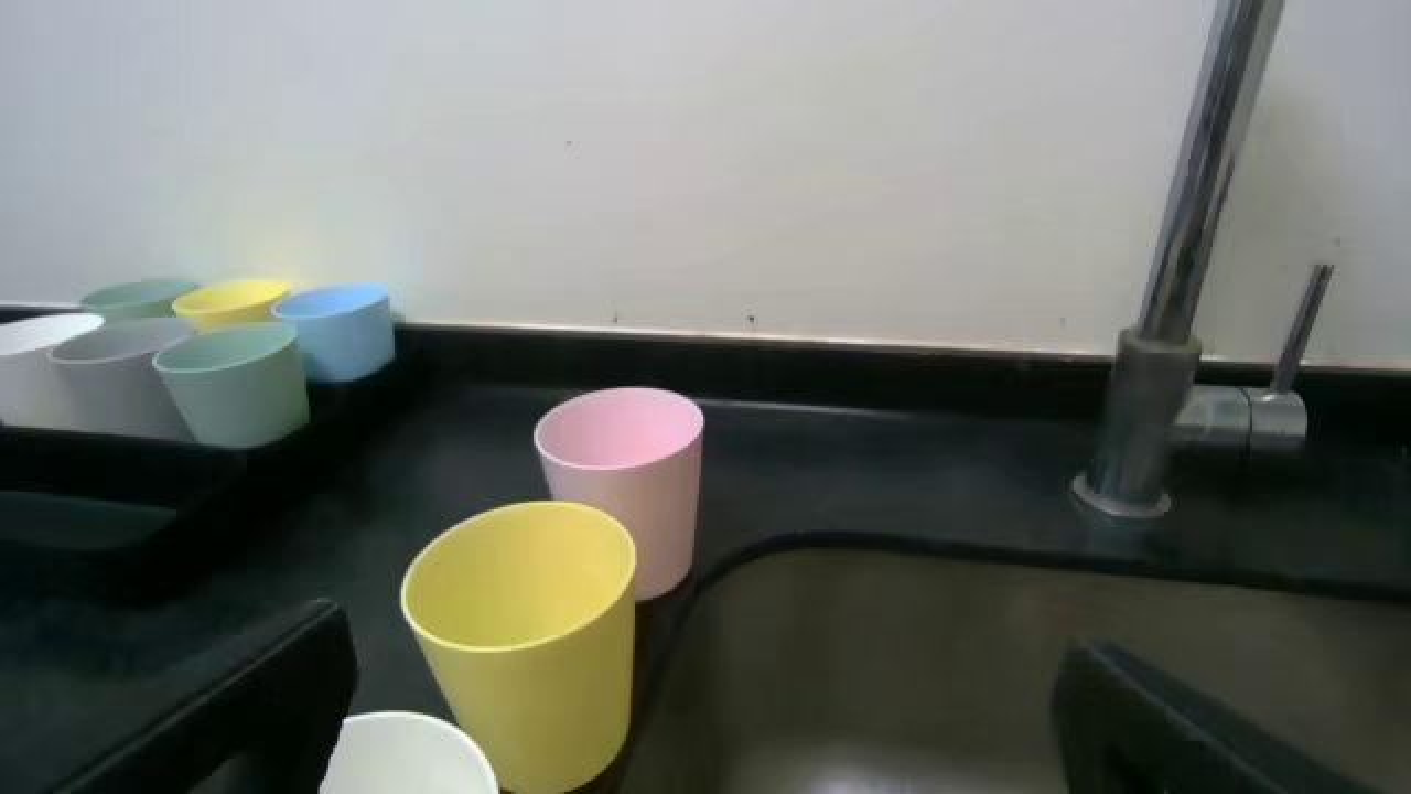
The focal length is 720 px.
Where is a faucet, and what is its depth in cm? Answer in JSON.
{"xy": [1162, 411], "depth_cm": 35.4}
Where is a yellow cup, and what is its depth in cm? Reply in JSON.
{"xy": [516, 585], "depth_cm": 27.8}
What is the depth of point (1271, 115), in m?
0.394
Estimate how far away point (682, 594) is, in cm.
33.9
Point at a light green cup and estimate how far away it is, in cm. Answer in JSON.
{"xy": [232, 371], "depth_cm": 40.4}
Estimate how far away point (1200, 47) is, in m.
0.387
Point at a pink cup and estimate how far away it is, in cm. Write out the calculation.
Position in the image: (620, 437)
Endpoints: (554, 494), (697, 494)
Apparent size = 697 − 554 = 143 px
Actual size ≈ 6.4 cm
Depth = focal length × actual size ÷ apparent size = 720 × 6.4 ÷ 143 = 32.2 cm
